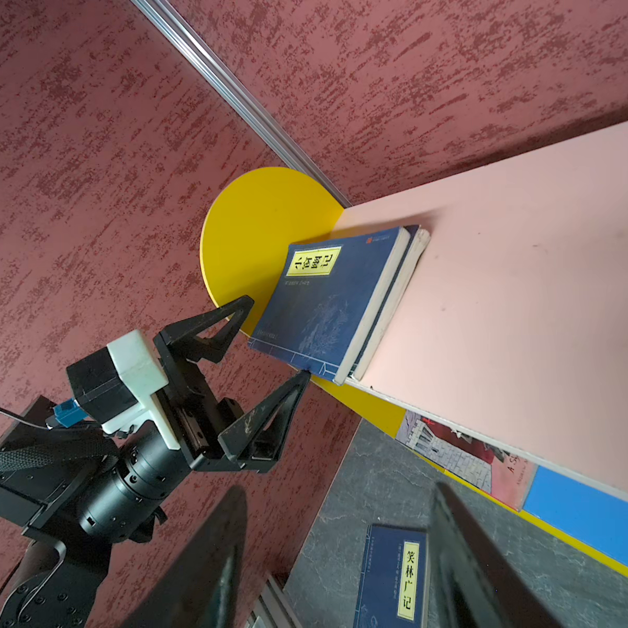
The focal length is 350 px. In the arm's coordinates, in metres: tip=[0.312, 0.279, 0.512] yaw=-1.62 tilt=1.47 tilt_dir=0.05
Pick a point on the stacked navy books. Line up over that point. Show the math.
Stacked navy books: at (325, 299)
Where the gripper would land: (499, 603)
Error right in the picture ≈ -0.060 m
Error up in the picture ≈ 0.219 m
Picture right, in the arm's axes = (cos(yaw), sin(yaw)) = (cos(-1.62), sin(-1.62)) = (-0.049, -0.999)
Picture up, in the arm's axes = (-sin(yaw), cos(yaw)) = (0.999, -0.049)
Move = error right · picture right + error up · picture up = -0.060 · (-0.049, -0.999) + 0.219 · (0.999, -0.049) = (0.222, 0.049) m
New position = tip + move = (0.312, 0.279) + (0.222, 0.049) = (0.534, 0.328) m
Distance to move = √(0.222² + 0.049²) = 0.227 m
Lined up already (within 0.02 m)? 0.227 ≥ 0.02, so no
